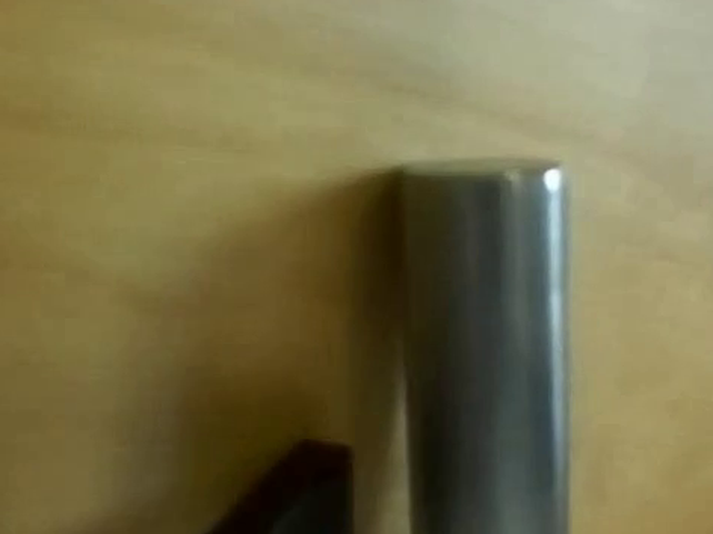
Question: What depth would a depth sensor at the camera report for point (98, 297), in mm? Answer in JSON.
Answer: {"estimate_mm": 121}

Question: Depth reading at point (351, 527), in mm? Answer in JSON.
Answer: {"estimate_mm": 142}

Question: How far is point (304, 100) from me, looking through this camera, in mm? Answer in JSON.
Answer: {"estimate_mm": 134}

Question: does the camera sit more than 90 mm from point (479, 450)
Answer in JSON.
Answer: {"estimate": true}

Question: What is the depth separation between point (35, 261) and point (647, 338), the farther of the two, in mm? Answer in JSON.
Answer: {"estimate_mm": 79}

